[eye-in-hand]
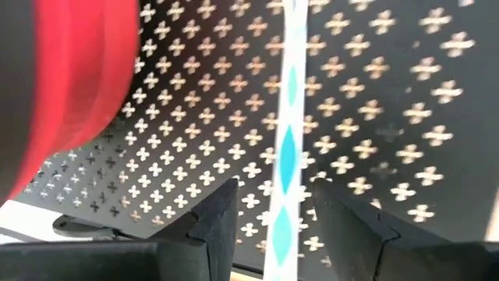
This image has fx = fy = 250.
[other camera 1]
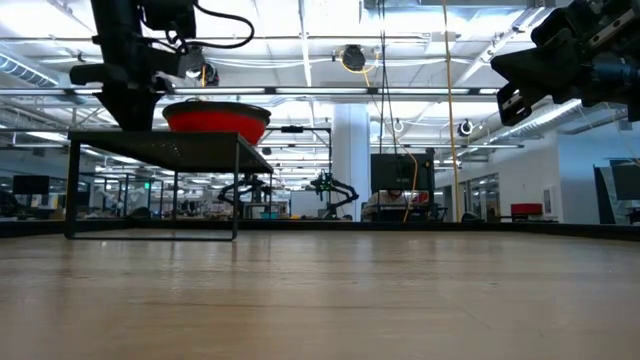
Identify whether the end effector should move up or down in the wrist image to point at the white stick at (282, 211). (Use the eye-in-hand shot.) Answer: down
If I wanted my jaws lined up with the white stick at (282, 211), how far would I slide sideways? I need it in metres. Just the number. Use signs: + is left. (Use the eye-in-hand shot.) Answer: -0.004
